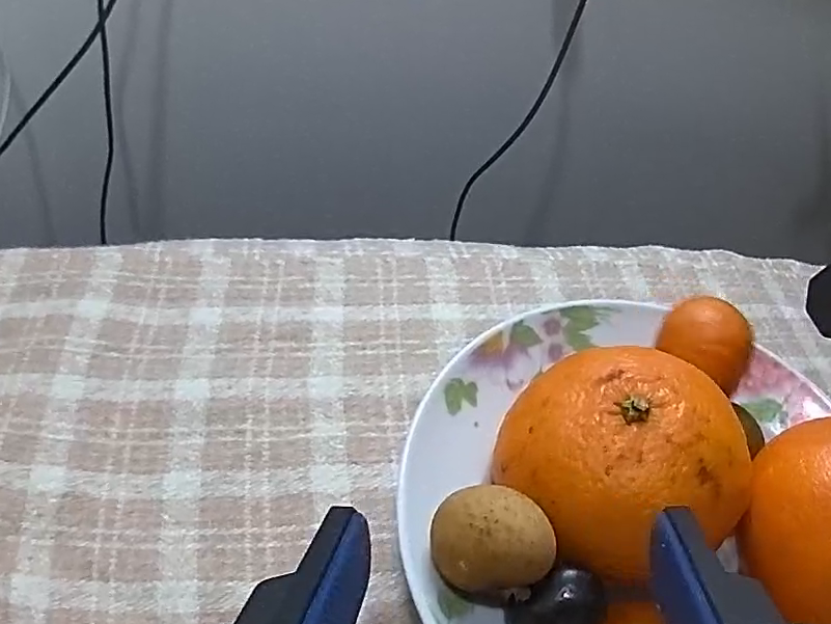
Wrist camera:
object width the small tan-brown round fruit at (491, 535): 0.03 m
estimated depth of the small tan-brown round fruit at (491, 535): 0.14 m
